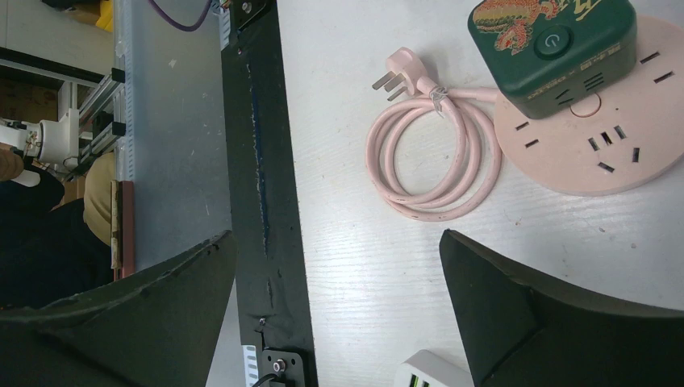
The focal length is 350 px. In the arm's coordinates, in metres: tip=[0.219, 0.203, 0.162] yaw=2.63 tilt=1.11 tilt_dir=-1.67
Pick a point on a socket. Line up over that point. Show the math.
Socket: pixel (592, 151)
Spot straight below the gripper: (464, 232)
Gap right in the picture ≈ 0.084 m
Gap up in the picture ≈ 0.046 m
Picture right, in the arm's axes = (cos(yaw), sin(yaw)) = (cos(2.63), sin(2.63)) = (-0.872, 0.490)
Picture up, in the arm's axes = (-sin(yaw), cos(yaw)) = (-0.490, -0.872)
Move = gap right * picture right + gap up * picture up = 0.084 * (-0.872, 0.490) + 0.046 * (-0.490, -0.872) = (-0.096, 0.001) m
Goal = tip + move = (0.219, 0.203) + (-0.096, 0.001) = (0.123, 0.204) m
Distance to move = sqrt((-0.096)^2 + 0.001^2) = 0.096 m
Already lined up (within 0.02 m)? 0.096 >= 0.02, so no
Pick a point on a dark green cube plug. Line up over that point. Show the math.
Dark green cube plug: pixel (556, 44)
Spot straight below the gripper: (464, 232)
Gap right in the picture ≈ 0.077 m
Gap up in the picture ≈ 0.084 m
Picture right, in the arm's axes = (cos(yaw), sin(yaw)) = (cos(2.63), sin(2.63)) = (-0.872, 0.490)
Picture up, in the arm's axes = (-sin(yaw), cos(yaw)) = (-0.490, -0.872)
Move = gap right * picture right + gap up * picture up = 0.077 * (-0.872, 0.490) + 0.084 * (-0.490, -0.872) = (-0.108, -0.036) m
Goal = tip + move = (0.219, 0.203) + (-0.108, -0.036) = (0.111, 0.167) m
Distance to move = sqrt((-0.108)^2 + (-0.036)^2) = 0.114 m
Already lined up (within 0.02 m)? 0.114 >= 0.02, so no
